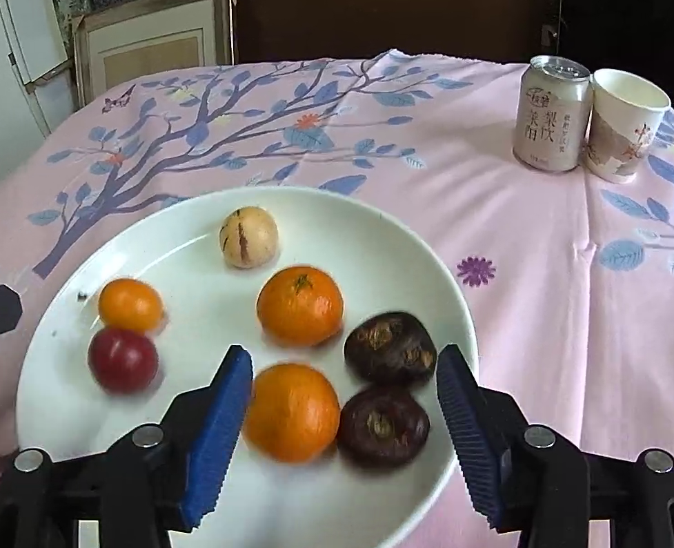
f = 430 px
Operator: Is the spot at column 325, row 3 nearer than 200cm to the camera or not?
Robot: yes
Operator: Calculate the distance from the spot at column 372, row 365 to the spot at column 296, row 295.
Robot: about 5.2cm
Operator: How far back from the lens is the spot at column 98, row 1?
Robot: about 114.1cm
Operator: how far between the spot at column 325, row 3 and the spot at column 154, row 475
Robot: about 116.6cm
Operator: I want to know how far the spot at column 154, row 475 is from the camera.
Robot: about 6.9cm
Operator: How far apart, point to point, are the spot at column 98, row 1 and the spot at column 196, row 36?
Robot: about 57.7cm
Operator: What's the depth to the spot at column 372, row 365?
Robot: about 20.2cm
